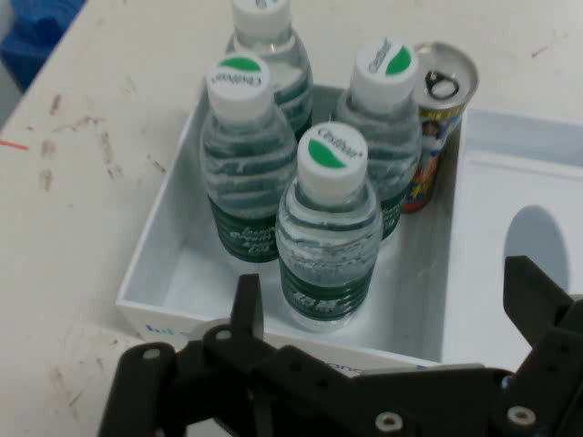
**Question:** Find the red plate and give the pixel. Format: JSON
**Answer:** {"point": null}

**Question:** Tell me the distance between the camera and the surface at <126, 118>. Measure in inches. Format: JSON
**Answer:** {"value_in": 19.3}

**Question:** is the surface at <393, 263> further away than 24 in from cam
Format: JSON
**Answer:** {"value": false}

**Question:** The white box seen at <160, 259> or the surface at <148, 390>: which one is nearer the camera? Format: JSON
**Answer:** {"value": "surface at <148, 390>"}

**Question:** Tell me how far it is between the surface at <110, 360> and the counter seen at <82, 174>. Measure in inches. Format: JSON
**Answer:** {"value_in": 6.4}

